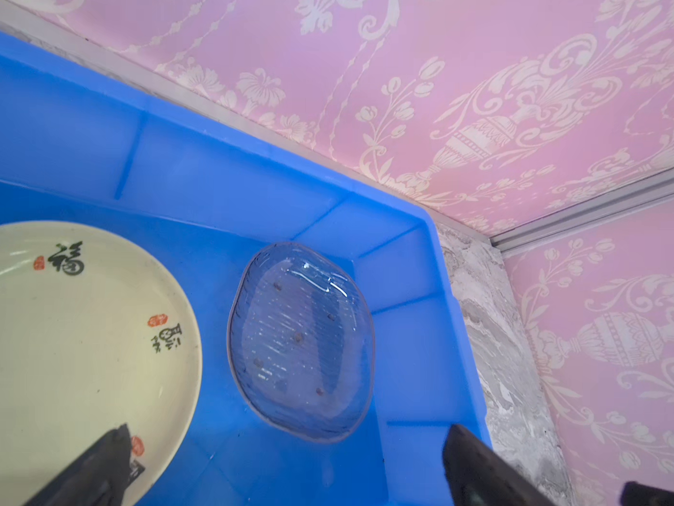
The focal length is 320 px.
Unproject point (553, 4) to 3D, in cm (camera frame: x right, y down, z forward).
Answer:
(18.2, -20.0, 31.5)

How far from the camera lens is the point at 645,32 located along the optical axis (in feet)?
1.174

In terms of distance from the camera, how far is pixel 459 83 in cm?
37.3

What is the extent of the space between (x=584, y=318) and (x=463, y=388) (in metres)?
0.500

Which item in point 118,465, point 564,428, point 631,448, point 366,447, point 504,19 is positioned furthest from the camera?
point 564,428

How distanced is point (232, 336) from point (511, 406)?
46.0 centimetres

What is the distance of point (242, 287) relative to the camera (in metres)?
0.242

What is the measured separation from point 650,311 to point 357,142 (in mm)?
534

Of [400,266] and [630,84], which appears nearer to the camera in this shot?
[400,266]

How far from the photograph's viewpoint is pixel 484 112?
1.363 feet

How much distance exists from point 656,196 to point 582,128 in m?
0.232

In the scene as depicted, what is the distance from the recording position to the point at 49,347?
153mm

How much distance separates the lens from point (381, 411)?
1.020 ft

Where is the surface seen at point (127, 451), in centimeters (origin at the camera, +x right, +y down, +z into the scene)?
(-6.1, 5.5, 8.5)

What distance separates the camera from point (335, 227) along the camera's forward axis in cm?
29.2

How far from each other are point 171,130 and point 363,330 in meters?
0.231

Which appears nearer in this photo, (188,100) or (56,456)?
(56,456)

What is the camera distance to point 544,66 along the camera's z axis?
37.2cm

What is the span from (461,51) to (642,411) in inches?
22.92

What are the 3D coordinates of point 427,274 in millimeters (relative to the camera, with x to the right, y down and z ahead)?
(77, 18, 304)

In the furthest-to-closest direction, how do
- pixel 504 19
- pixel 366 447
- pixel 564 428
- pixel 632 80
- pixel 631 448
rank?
pixel 564 428 > pixel 631 448 > pixel 632 80 > pixel 504 19 > pixel 366 447

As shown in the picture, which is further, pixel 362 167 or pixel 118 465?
pixel 362 167

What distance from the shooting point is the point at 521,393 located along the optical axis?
1.797ft
